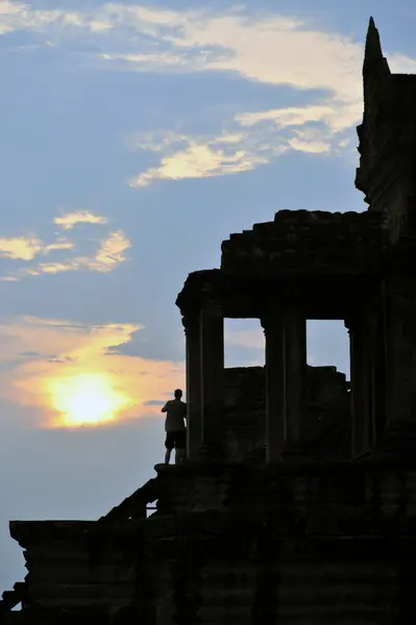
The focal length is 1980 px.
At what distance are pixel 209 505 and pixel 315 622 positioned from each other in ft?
10.8

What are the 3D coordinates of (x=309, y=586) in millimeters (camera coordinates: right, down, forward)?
(2080, 5651, 40688)

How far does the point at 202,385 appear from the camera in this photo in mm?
43062

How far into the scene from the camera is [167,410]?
47094mm

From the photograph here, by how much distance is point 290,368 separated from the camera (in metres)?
42.6

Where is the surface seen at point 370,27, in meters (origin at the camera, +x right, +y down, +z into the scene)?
(3.81, -6.69, 46.38)

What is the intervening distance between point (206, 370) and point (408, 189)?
19.3 feet

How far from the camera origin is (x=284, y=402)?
43031 millimetres

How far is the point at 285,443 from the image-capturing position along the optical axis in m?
42.3

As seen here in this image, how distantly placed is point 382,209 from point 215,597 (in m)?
9.76

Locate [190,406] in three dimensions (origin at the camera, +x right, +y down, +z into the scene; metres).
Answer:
(-0.41, 2.17, 45.47)

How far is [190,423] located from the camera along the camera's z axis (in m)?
45.4

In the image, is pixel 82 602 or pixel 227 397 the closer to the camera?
pixel 82 602

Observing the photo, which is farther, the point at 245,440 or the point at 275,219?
the point at 245,440

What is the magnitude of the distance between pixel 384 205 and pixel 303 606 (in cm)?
955

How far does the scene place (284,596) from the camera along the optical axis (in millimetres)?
40656

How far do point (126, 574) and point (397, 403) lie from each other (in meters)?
6.90

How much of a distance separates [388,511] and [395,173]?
7662 mm

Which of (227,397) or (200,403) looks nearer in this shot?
(200,403)

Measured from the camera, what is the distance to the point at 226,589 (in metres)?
40.8

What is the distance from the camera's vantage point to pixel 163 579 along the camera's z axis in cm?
4156
